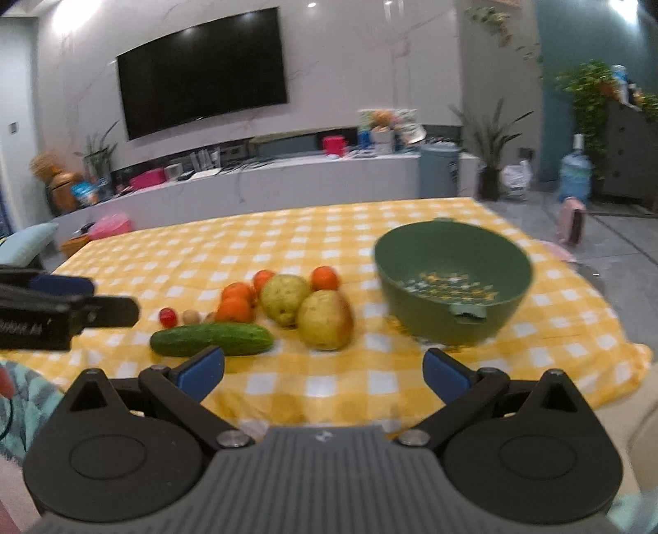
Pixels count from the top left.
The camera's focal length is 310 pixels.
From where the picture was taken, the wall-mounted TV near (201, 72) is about 61.7 in away.
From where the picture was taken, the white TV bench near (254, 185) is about 72.4 in away.
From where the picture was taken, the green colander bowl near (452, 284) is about 16.6 in away.
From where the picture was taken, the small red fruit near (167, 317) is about 15.3 in away.
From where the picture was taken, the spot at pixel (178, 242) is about 26.0 in away.
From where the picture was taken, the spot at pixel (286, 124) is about 74.3 in away.
